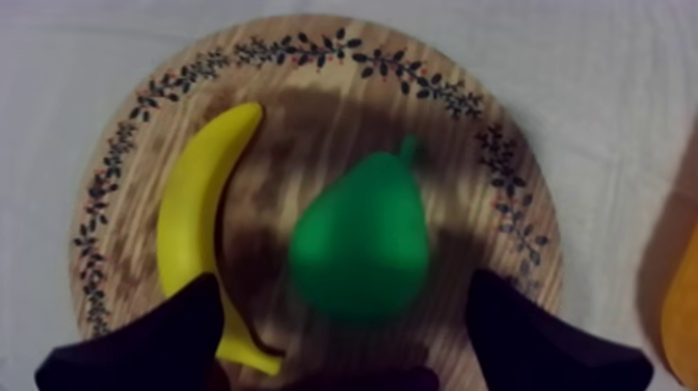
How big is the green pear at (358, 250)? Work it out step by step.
Physical span: about 6.9 cm
Endpoints: (349, 172), (367, 322)
Span in the image = sqrt((367 - 349)^2 + (322 - 172)^2) = 151 px
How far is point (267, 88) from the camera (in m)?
0.223
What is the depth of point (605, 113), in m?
0.215
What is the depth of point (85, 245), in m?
0.220
